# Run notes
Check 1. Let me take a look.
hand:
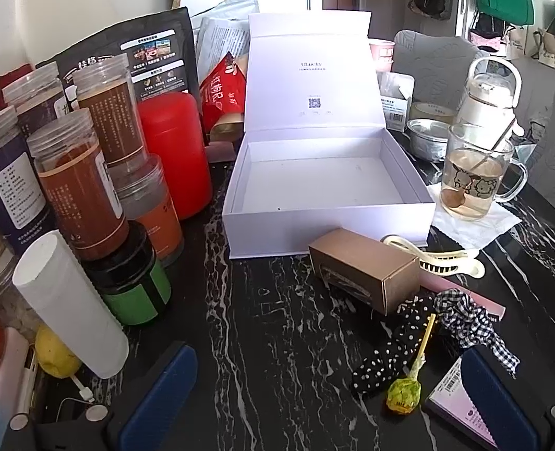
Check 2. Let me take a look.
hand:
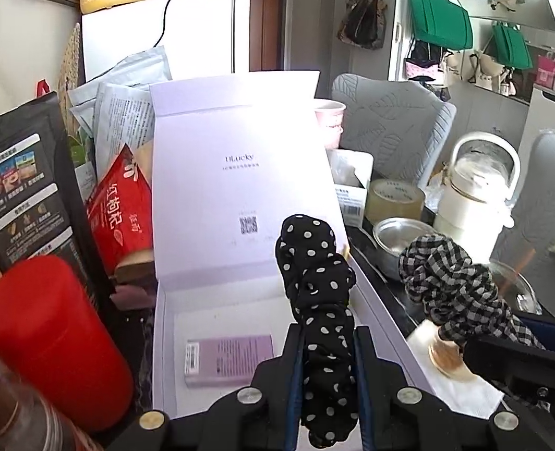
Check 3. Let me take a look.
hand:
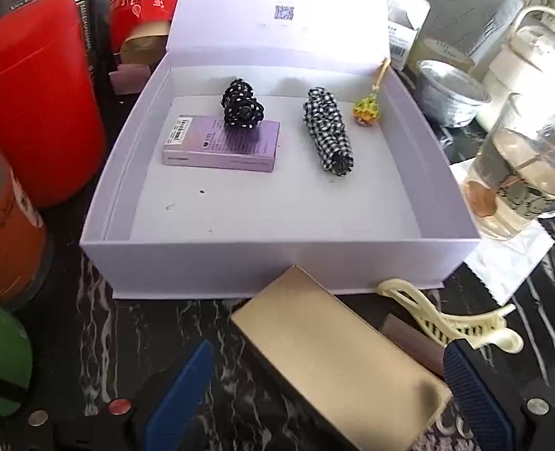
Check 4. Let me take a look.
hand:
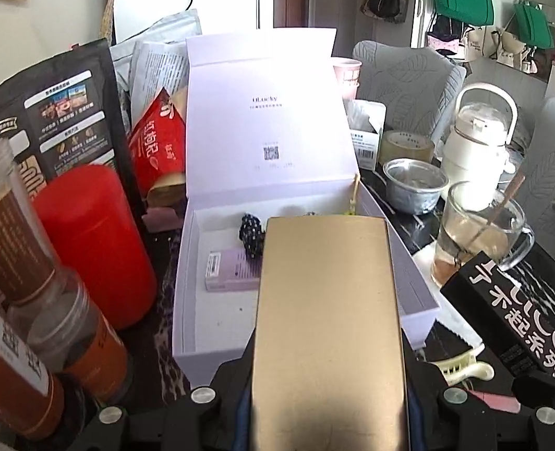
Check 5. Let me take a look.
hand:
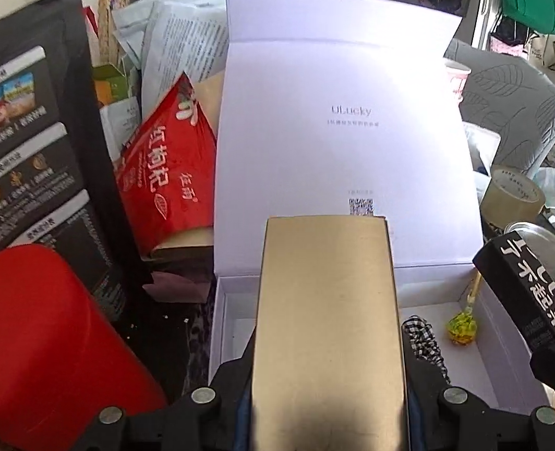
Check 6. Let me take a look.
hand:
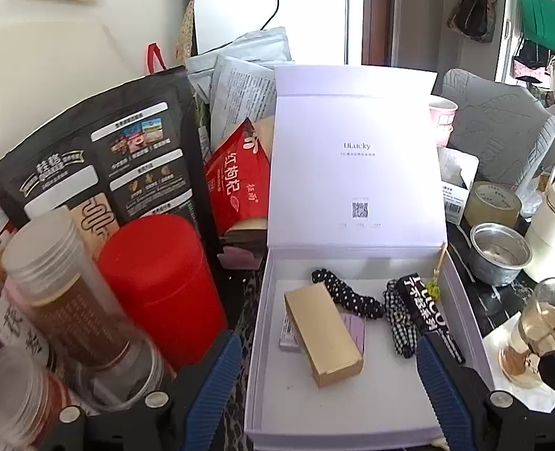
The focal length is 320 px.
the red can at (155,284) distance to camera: 9.5 inches
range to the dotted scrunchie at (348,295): 13.9 inches
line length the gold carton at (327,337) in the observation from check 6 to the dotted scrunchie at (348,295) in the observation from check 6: 3.3 inches
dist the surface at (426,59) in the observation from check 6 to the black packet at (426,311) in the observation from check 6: 126.1 inches
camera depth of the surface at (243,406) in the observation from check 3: 6.0 inches
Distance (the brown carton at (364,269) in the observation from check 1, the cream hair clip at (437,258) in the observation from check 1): 4.3 inches
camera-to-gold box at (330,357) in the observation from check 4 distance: 3.3 inches
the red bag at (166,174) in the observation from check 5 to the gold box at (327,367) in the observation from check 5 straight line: 8.4 inches
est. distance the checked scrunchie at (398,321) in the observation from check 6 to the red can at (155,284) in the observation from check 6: 9.8 inches
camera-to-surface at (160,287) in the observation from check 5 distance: 10.6 inches
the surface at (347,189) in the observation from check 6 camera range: 15.4 inches
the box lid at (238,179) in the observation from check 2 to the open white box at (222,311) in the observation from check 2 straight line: 6.2 inches
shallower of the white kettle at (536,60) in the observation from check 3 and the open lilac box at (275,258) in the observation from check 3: the open lilac box
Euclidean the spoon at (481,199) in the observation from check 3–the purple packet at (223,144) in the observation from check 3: 8.3 inches
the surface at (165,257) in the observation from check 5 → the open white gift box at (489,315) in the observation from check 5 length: 10.8 inches
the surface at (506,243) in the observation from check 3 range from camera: 9.1 inches
